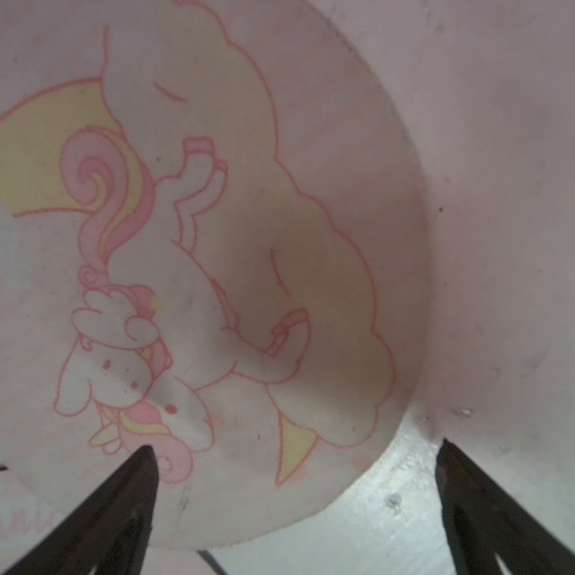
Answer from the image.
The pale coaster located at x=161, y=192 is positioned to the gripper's left.
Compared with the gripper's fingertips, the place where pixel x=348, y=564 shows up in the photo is lower.
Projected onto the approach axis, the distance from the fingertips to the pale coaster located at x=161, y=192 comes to 3.5 cm.
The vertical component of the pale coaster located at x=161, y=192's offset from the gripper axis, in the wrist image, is 6.7 cm up.
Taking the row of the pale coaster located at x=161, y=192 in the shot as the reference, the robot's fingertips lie below it.
